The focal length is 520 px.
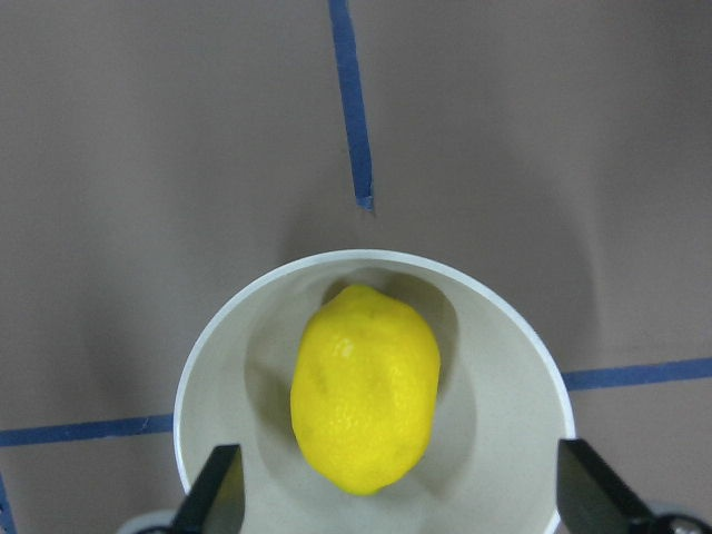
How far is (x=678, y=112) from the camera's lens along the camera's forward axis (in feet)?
0.745

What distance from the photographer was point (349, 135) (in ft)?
0.805

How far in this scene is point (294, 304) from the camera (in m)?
0.247

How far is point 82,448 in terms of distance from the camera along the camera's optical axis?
29.2cm

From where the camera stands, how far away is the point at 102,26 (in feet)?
0.821

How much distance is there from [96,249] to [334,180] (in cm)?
13.1

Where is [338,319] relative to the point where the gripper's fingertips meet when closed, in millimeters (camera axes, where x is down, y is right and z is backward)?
(-37, -20, -46)

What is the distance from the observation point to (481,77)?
23.4 cm

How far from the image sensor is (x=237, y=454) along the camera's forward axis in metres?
0.140

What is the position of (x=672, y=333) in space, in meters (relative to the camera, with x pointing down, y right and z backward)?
(0.031, 0.148, -0.243)

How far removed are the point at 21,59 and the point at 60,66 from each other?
0.071ft

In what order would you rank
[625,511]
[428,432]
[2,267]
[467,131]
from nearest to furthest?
1. [625,511]
2. [428,432]
3. [467,131]
4. [2,267]

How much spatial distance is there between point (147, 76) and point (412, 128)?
132mm

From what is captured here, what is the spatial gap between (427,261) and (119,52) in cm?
18.8

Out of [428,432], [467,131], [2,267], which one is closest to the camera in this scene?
[428,432]

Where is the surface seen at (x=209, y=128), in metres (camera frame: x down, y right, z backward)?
(-0.068, -0.073, -0.253)

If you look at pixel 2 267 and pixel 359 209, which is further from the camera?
pixel 2 267

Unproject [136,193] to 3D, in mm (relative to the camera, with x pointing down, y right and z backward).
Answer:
(-38, -113, -263)

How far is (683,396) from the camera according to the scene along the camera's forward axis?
0.812ft

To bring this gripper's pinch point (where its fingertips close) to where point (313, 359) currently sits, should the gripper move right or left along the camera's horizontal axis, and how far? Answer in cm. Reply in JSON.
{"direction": "left", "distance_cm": 3.0}

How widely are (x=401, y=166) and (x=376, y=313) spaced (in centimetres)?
7.7

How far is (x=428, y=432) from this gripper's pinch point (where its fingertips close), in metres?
0.061

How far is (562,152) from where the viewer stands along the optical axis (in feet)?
0.773

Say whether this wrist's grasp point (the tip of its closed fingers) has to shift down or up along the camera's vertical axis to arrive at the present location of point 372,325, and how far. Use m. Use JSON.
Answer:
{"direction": "up", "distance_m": 0.035}

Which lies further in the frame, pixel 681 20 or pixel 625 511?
pixel 681 20

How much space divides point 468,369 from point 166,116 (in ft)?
0.633

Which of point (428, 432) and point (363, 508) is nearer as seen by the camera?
point (428, 432)
